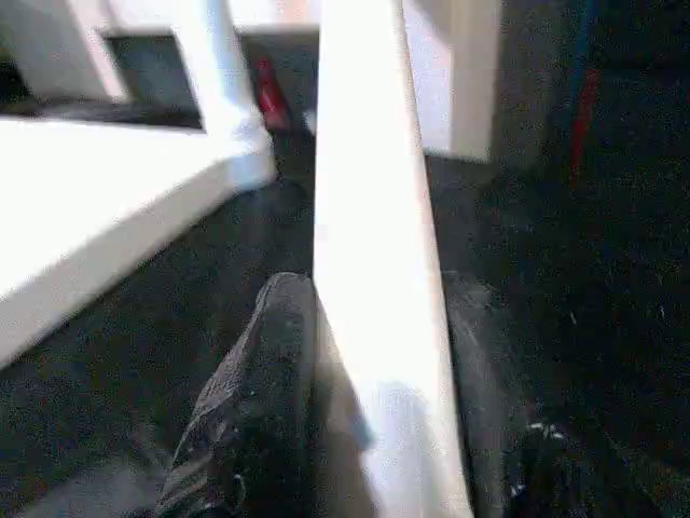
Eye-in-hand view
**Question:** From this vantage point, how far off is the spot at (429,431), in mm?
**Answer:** 83mm.

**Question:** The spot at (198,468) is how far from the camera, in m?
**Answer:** 0.061m.

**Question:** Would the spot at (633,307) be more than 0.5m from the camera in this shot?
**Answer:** No.

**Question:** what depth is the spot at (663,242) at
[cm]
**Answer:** 26.8cm.

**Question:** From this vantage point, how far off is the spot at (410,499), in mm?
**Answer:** 79mm.

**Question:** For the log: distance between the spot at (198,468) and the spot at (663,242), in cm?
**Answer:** 30.9cm.

